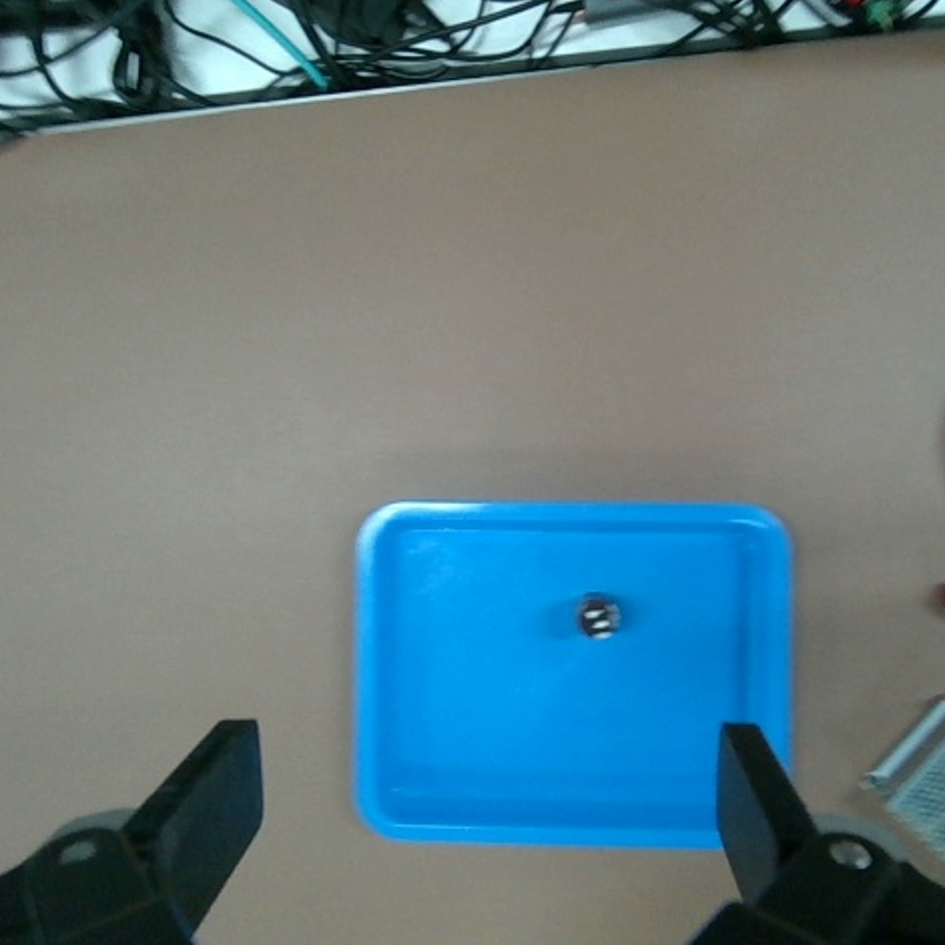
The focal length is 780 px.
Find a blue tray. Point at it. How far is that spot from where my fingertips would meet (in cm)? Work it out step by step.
Where the fingertips would meet: at (489, 766), depth ≈ 16.4 cm
Blue tray: at (520, 729), depth ≈ 62.3 cm
Ahead = object depth - fingertip depth = 62.3 - 16.4 = 45.9 cm
Right of the fingertips ≈ -0.4 cm
Down from the fingertips ≈ 14.4 cm
Distance = √(ahead² + right² + down²) = √(45.9² + (-0.4)² + 14.4²) = 48.1 cm
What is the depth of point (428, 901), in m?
0.62
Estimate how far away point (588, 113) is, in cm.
64.0
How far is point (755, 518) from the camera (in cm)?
59.6
